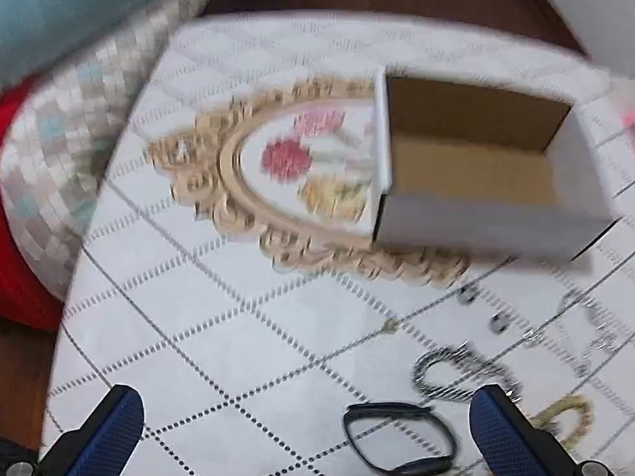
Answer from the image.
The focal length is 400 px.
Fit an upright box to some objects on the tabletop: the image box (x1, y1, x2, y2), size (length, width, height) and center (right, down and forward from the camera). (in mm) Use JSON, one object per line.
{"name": "open cardboard box", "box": [373, 72, 616, 260], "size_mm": [185, 132, 69], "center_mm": [132, -60, 283]}

